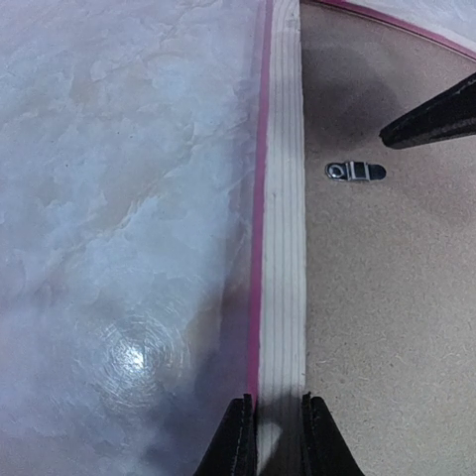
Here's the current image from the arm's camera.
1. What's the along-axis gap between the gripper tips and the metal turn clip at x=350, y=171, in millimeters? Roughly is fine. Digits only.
73
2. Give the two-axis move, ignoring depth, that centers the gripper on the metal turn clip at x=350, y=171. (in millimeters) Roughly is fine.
right: 31 / up: 51
